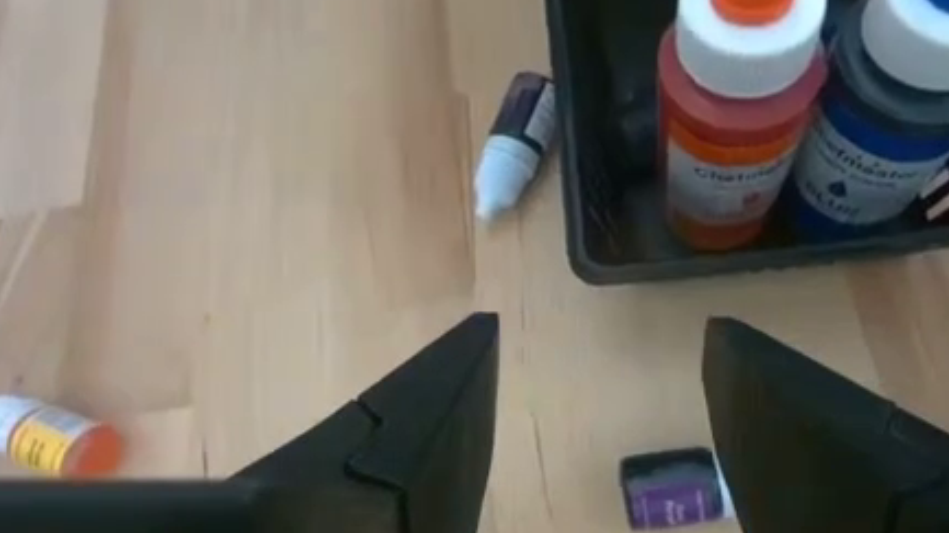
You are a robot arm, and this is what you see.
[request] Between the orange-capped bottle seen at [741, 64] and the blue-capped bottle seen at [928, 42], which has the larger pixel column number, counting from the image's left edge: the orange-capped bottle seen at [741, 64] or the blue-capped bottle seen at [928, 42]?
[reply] the blue-capped bottle
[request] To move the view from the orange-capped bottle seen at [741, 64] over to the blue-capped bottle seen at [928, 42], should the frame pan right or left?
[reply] right
